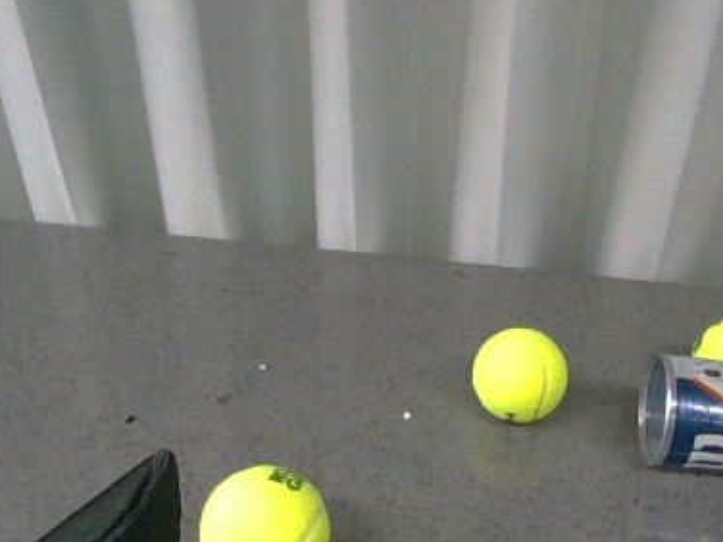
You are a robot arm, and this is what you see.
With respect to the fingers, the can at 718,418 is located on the right.
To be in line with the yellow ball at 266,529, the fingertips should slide 3.2 inches to the left.
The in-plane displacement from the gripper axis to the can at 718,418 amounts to 7.0 inches to the right and 8.5 inches down.
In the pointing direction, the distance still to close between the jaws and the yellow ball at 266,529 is 7.8 inches.
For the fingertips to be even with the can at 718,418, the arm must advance 11.9 inches.
